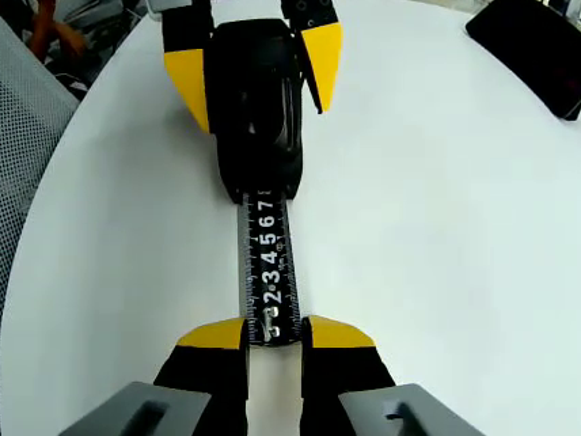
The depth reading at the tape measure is 12.1 cm.
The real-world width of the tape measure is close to 2.3 cm.
